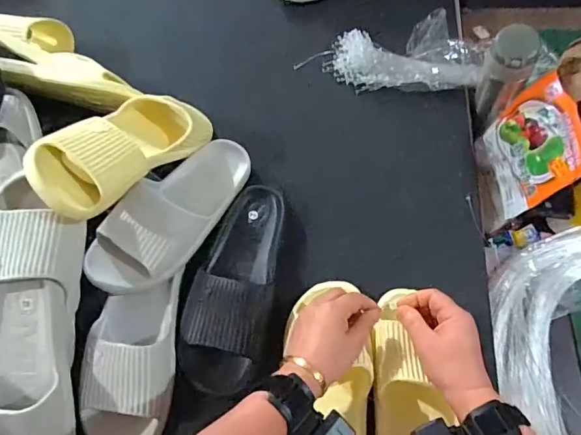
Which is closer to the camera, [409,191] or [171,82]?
[409,191]

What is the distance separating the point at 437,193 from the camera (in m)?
0.654

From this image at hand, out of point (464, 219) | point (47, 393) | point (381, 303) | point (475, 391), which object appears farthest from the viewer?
point (464, 219)

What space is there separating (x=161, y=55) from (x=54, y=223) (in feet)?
1.288

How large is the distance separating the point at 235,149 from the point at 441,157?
1.001 ft

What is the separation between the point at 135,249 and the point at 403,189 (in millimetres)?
382

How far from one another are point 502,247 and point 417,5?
0.447m

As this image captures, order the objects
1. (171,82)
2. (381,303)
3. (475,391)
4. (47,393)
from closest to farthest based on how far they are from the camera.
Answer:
(475,391), (47,393), (381,303), (171,82)

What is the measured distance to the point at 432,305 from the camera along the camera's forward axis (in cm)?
49.1

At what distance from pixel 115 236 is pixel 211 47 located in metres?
0.392

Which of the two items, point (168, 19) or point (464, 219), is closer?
point (464, 219)

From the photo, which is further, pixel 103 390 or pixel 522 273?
pixel 522 273

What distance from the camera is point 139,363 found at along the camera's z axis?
0.516m

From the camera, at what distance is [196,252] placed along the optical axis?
59.3 cm

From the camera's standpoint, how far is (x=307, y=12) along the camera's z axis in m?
0.814

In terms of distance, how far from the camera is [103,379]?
20.13 inches

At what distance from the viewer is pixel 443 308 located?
0.472 m

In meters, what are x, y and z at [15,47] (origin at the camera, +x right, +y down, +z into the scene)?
(-0.408, -0.252, 0.677)

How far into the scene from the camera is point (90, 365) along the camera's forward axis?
0.525m

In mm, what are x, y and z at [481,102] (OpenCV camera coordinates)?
(304, -183, 726)

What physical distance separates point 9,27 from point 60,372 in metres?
0.524

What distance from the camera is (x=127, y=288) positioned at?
56.4cm

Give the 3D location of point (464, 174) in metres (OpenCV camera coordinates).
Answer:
(0.251, -0.062, 0.659)
